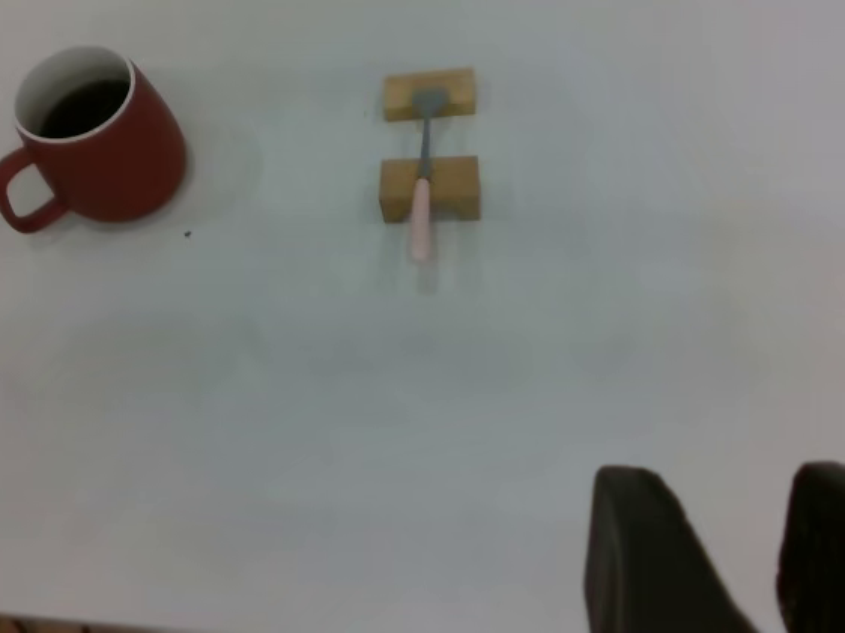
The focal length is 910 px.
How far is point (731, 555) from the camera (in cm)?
45.3
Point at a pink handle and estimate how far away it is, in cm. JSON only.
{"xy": [421, 190], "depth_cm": 54.6}
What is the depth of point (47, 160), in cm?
55.3
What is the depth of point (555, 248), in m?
0.553
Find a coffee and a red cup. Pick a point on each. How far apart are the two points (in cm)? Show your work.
Coffee: pixel (95, 102), depth ≈ 60.5 cm
Red cup: pixel (112, 173), depth ≈ 56.4 cm
Offset across the image ≈ 5.5 cm
Depth offset = 60.5 - 56.4 = 4.1 cm
Total distance = √(offset across the image² + depth offset²) = √(5.5² + 4.1²) = 6.9 cm
